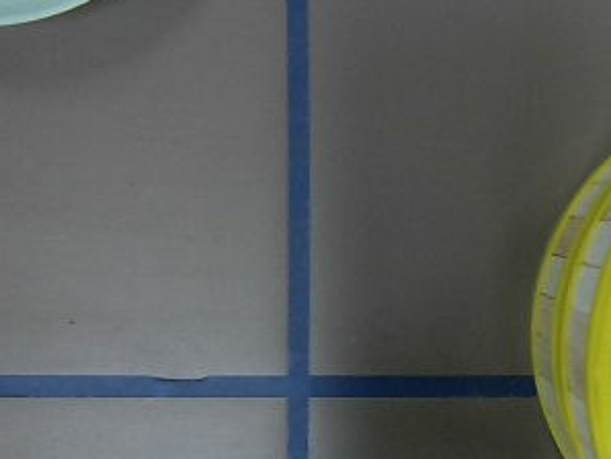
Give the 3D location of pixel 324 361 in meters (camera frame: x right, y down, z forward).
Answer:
(0.009, 0.061, 0.436)

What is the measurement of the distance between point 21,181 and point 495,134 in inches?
8.35

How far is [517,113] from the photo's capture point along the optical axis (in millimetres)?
426

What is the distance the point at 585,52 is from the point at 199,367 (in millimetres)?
227

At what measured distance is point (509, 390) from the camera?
430 millimetres

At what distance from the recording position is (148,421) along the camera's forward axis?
1.452ft

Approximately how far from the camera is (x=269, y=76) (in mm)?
434

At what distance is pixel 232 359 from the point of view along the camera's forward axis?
0.439m

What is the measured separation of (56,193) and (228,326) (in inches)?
3.78

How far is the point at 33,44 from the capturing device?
0.441 metres

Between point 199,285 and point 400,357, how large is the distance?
0.317 ft

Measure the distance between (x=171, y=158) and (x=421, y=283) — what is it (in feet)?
0.411

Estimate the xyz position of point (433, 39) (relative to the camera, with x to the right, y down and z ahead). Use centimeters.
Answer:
(5.8, -8.6, 42.8)

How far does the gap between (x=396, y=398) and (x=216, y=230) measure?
112 millimetres

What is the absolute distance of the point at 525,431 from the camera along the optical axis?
16.93 inches

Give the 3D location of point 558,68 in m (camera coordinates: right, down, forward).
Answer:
(0.115, -0.074, 0.424)

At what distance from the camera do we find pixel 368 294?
0.434 metres

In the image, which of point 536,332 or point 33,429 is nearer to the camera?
point 536,332

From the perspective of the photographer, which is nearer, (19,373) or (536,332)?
(536,332)

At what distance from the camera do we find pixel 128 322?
442 mm

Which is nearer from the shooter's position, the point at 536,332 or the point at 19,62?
the point at 536,332
